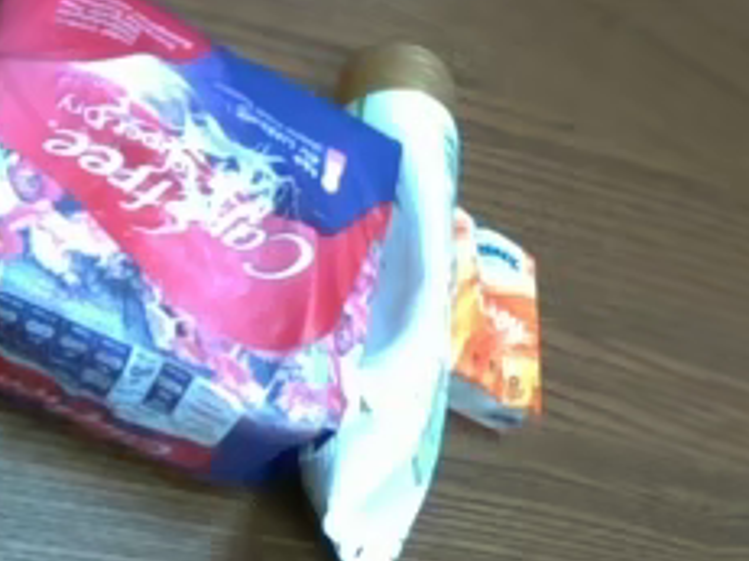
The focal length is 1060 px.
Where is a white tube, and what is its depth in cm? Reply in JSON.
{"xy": [371, 465], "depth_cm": 32.7}
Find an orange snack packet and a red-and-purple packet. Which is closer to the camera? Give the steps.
Orange snack packet: at (494, 393), depth ≈ 39.1 cm
Red-and-purple packet: at (141, 225), depth ≈ 29.3 cm
Comparison: 29.3 < 39.1
Closer to the camera: red-and-purple packet
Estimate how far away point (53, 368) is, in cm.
29.4
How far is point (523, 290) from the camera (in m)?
0.415
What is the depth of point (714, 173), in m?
0.585
